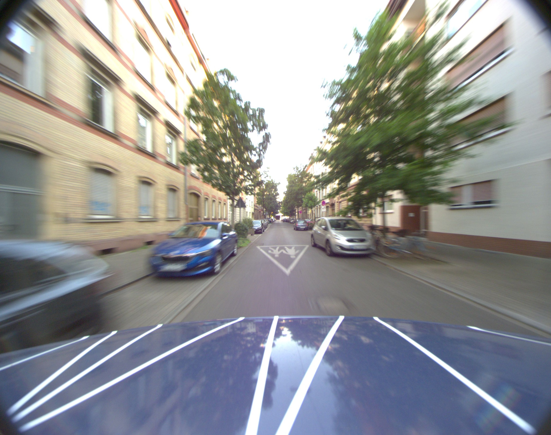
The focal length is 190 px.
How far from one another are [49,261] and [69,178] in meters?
6.38

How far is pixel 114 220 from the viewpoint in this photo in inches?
306

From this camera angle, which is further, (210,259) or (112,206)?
(112,206)

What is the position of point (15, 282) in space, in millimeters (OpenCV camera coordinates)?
(-1973, 473, 1462)

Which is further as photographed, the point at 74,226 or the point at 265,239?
the point at 265,239

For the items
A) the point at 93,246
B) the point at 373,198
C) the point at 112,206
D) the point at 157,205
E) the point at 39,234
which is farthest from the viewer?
the point at 157,205

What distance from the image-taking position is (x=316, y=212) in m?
43.3

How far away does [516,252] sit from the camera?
679 cm

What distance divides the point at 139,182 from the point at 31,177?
4057 millimetres

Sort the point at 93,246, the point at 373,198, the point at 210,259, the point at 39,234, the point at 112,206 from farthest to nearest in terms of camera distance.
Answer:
the point at 373,198
the point at 112,206
the point at 93,246
the point at 39,234
the point at 210,259

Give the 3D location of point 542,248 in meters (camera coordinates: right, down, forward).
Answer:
(8.39, 0.91, 6.11)

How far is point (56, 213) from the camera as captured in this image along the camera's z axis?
573 centimetres

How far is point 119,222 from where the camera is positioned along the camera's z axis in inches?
311

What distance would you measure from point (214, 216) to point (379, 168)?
15.8 meters

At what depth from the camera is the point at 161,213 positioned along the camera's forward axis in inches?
430

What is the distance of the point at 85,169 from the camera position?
6.62m

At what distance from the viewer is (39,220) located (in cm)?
544

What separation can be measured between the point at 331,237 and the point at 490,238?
6270 mm

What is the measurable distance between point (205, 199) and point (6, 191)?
42.6 feet

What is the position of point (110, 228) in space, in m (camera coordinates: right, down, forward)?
(-6.53, 0.33, 7.61)

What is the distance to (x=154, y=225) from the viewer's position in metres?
10.3

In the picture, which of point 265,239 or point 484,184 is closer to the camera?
point 484,184

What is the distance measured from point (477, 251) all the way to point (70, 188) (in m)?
15.3
